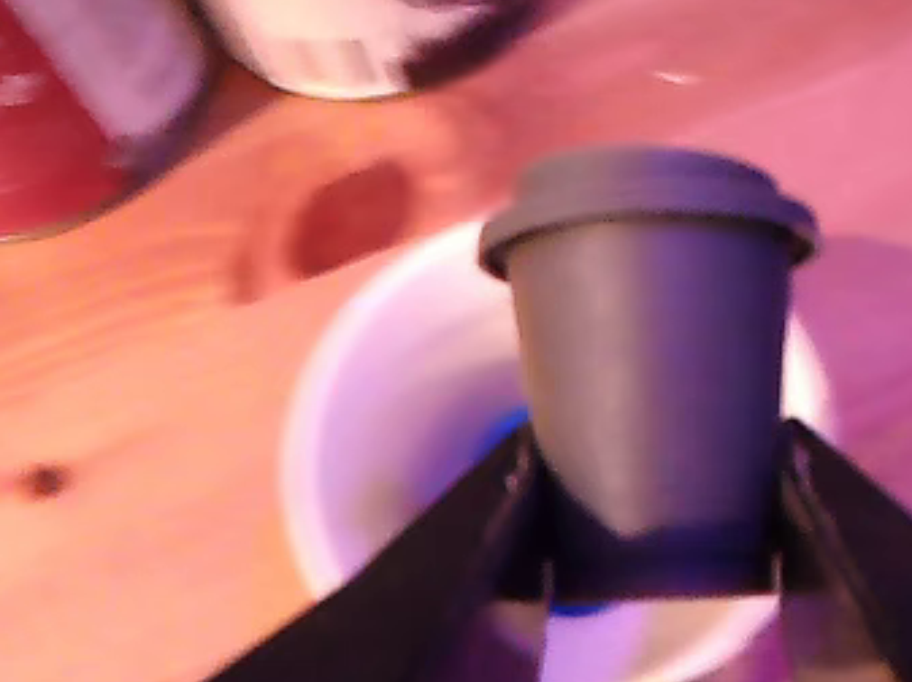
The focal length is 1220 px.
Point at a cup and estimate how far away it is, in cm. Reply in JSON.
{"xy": [642, 258], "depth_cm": 10.9}
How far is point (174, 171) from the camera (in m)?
0.322
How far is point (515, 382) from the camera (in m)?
0.236
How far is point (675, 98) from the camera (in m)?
0.321
